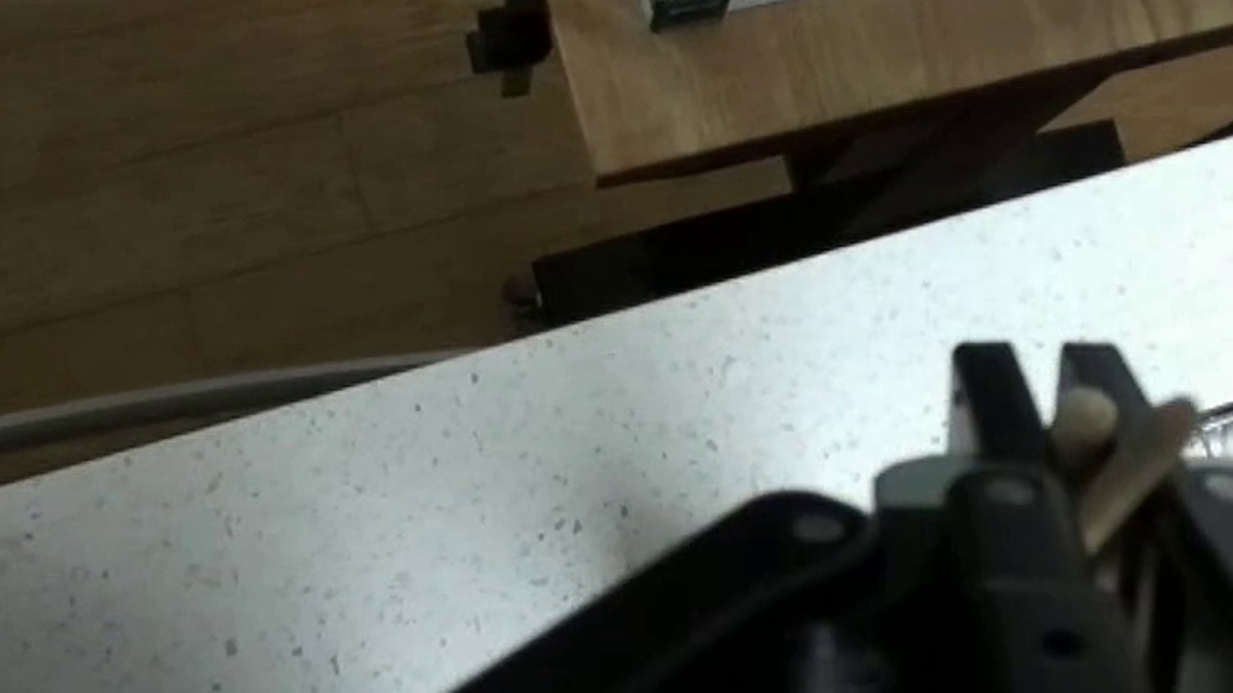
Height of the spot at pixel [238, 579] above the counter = 0 in.
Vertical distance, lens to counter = 19 in.
